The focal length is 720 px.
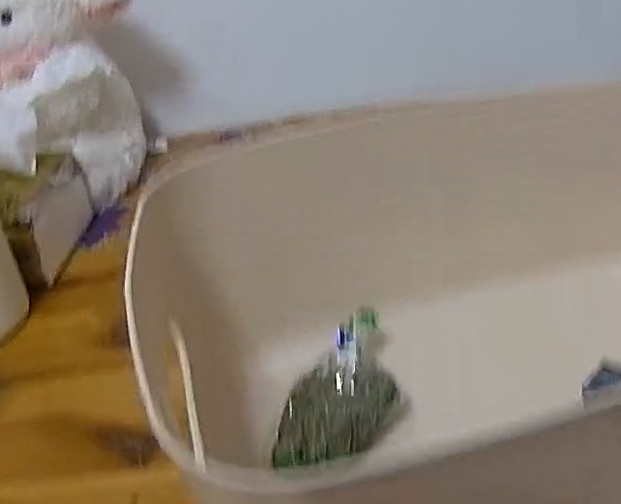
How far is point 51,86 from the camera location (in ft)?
1.668

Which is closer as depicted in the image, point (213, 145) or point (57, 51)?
point (57, 51)

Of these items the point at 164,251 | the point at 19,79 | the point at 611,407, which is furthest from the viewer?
the point at 19,79

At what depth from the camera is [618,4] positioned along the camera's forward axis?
0.632 m

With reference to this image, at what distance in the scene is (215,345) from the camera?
0.342 meters

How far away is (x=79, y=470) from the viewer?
32.9 cm

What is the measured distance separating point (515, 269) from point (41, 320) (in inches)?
11.67

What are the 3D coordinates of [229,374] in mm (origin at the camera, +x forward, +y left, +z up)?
(347, 40, -59)

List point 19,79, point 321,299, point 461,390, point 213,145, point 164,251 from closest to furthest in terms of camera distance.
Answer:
point 164,251 → point 461,390 → point 321,299 → point 19,79 → point 213,145

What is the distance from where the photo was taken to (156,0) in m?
0.614

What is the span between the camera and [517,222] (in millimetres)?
372

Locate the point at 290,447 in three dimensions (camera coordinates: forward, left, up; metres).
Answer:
(0.302, 0.010, -0.083)

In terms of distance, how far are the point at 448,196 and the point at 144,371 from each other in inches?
8.23

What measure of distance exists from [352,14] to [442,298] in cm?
35.1

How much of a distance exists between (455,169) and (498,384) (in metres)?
0.109

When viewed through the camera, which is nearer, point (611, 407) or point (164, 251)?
point (611, 407)

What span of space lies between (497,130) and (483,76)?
0.347 metres

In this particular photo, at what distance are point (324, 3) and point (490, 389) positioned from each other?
42.1 centimetres

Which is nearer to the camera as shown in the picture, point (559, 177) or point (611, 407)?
point (611, 407)

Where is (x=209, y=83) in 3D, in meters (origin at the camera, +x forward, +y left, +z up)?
(0.659, 0.097, 0.157)

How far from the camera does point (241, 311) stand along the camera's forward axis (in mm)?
359

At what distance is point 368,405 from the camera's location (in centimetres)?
30.9

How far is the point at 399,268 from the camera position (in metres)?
0.372
